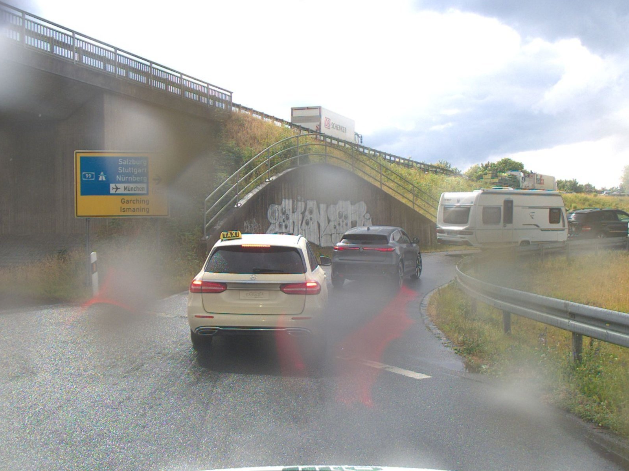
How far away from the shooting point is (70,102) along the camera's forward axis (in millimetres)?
22220

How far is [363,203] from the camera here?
2857 cm

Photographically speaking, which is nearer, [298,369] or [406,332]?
[298,369]

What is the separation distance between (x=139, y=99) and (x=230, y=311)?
60.2ft

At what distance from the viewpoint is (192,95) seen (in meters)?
27.8

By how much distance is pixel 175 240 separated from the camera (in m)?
21.5

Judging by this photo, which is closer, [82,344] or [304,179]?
[82,344]

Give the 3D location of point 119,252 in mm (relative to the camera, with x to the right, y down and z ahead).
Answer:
(-6449, 550, 20861)

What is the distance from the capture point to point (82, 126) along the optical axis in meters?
22.9

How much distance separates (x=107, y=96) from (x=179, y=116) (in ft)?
15.2

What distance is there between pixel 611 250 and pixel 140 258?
57.8 feet

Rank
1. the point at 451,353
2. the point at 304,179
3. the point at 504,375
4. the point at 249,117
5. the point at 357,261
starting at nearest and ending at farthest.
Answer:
1. the point at 504,375
2. the point at 451,353
3. the point at 357,261
4. the point at 304,179
5. the point at 249,117

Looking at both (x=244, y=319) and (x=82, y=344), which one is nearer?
(x=244, y=319)

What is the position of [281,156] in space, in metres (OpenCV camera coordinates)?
(-1.41, -3.20, 26.68)

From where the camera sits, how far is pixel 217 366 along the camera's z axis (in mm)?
7411

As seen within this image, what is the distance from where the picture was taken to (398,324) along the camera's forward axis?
10.7 meters

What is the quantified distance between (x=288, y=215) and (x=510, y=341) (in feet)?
56.2

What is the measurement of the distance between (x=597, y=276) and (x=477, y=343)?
37.7 ft

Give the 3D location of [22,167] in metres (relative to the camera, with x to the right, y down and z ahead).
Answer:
(-11.14, -2.47, 23.97)

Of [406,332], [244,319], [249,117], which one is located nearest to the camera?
[244,319]

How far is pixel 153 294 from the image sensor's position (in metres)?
14.6

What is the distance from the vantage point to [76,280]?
17982mm

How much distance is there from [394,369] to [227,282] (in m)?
2.19
